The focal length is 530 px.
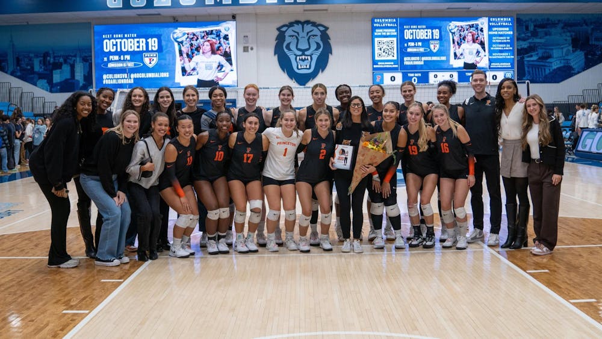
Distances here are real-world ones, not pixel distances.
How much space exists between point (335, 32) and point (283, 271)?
1409cm

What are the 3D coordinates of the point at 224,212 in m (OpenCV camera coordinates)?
(-0.79, 0.45, 5.50)

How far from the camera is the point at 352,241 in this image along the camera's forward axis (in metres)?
5.73

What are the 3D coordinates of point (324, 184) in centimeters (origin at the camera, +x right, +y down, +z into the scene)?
(25, 16, 556)

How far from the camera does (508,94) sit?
17.8ft

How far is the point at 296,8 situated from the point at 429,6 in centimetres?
428

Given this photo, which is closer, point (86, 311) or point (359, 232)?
point (86, 311)

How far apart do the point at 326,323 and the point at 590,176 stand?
32.0 ft

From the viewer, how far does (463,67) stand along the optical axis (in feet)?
56.3

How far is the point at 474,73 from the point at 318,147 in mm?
1868

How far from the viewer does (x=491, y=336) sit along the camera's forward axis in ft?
11.0

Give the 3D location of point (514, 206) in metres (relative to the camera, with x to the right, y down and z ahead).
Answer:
(2.23, 0.39, 5.57)

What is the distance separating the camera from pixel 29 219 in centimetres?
770

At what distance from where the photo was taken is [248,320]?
12.1 feet

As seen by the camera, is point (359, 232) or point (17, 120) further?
point (17, 120)

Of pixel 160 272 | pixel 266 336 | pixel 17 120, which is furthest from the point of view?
pixel 17 120

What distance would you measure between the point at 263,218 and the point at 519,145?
2.86 meters

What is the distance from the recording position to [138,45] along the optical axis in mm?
17234

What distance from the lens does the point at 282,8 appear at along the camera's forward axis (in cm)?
1727

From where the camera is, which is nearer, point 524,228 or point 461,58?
point 524,228

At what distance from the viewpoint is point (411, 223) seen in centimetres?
581

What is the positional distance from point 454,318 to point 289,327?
1.14 m

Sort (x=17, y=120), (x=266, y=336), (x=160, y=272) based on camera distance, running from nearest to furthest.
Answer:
(x=266, y=336) < (x=160, y=272) < (x=17, y=120)
